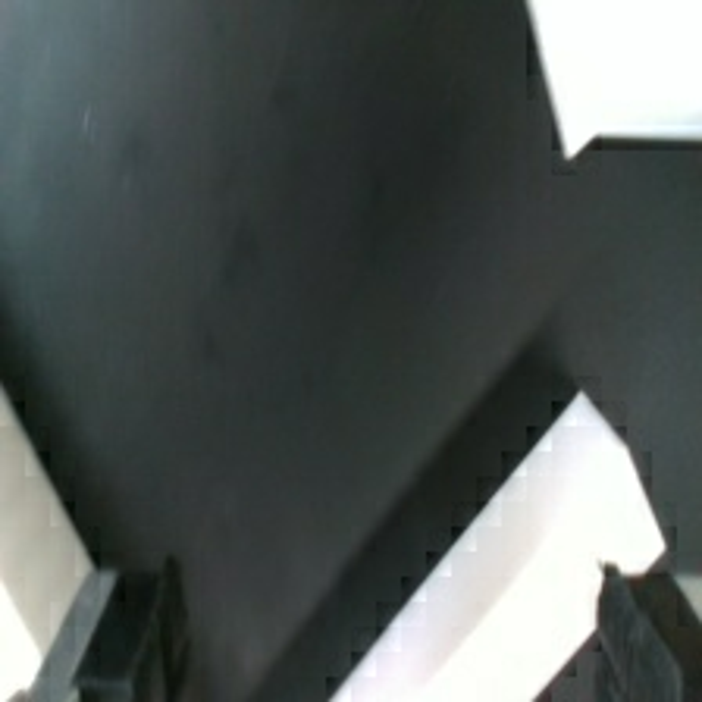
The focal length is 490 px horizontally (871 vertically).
The range from the camera to point (x=474, y=70) is 5.8 in.
The z-distance from the camera to point (x=380, y=446) is 6.4 in.
From where the picture was taken, point (x=502, y=499) is about 6.3 in away.
Point (x=474, y=70) lies at a distance from point (x=587, y=83) of about 1.3 in.
